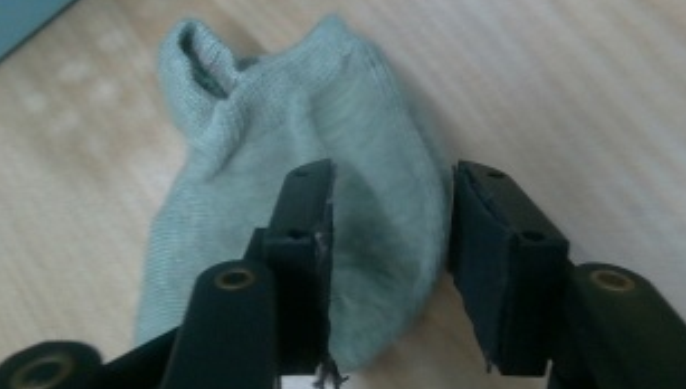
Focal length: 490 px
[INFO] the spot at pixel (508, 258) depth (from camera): 0.073 metres
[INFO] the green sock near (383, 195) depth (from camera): 0.099 metres
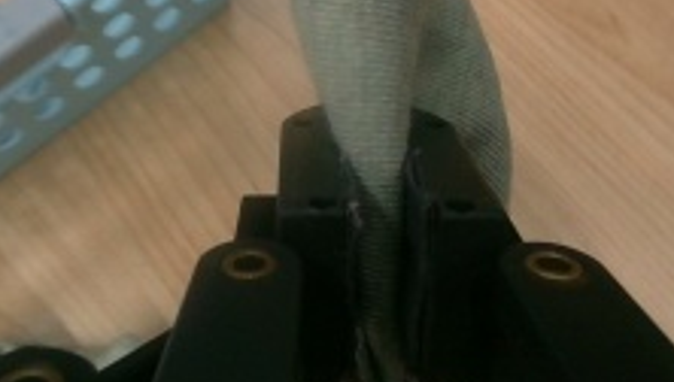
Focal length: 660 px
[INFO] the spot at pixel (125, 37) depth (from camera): 0.188 metres
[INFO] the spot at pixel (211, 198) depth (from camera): 0.210 metres
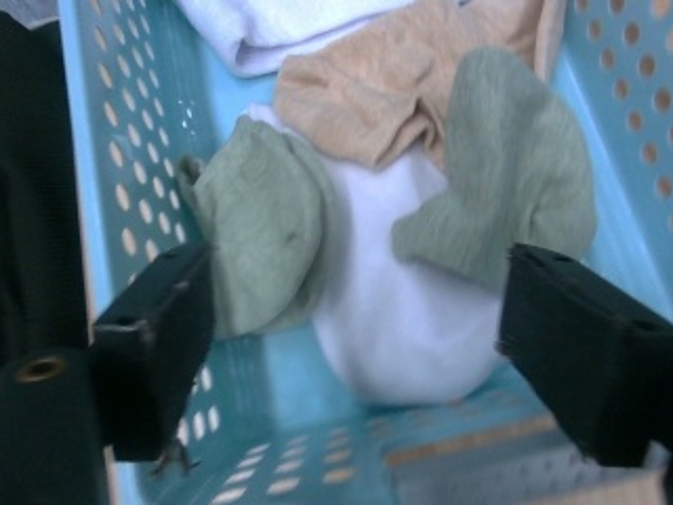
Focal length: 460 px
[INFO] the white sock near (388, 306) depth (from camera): 0.175 metres
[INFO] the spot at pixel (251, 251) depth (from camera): 0.169 metres
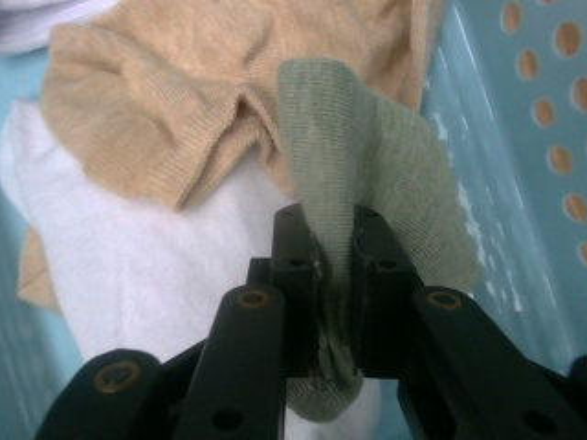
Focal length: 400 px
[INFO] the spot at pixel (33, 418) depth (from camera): 0.132 metres
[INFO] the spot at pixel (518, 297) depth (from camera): 0.137 metres
